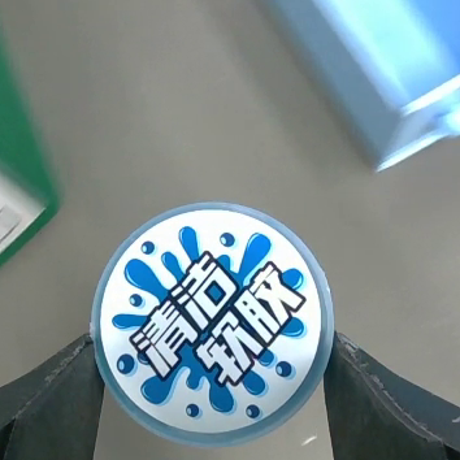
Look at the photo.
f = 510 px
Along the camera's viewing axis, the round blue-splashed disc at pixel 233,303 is 13.0 centimetres out.
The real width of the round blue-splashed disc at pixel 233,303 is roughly 6.2 centimetres.
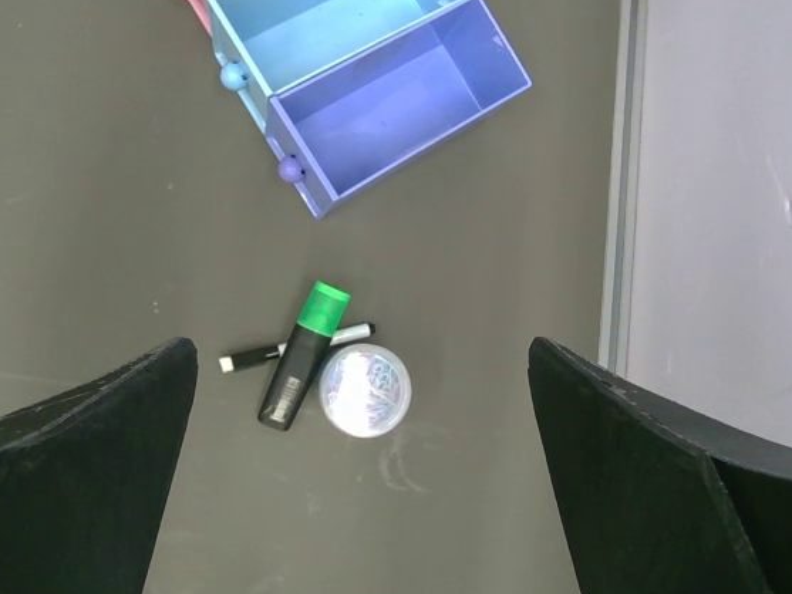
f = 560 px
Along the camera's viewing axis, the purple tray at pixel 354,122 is 42.4 centimetres out.
